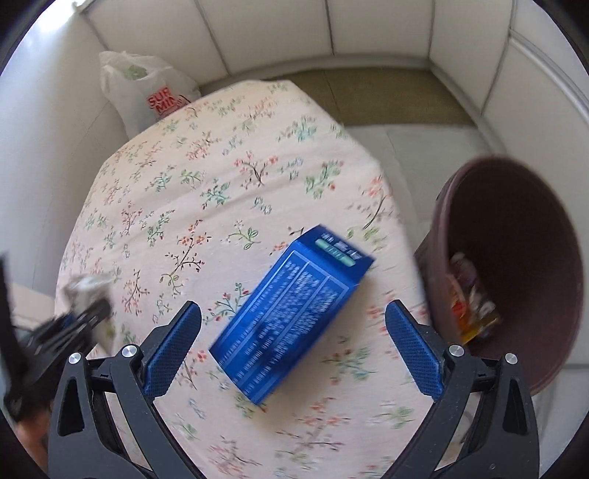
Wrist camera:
### width of the blue carton (metres)? Roughly is fine.
About 0.05 m.

### Estimate the distance from the camera to the woven mat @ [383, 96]. Report lengths in metres. Roughly is fine.
About 0.61 m.

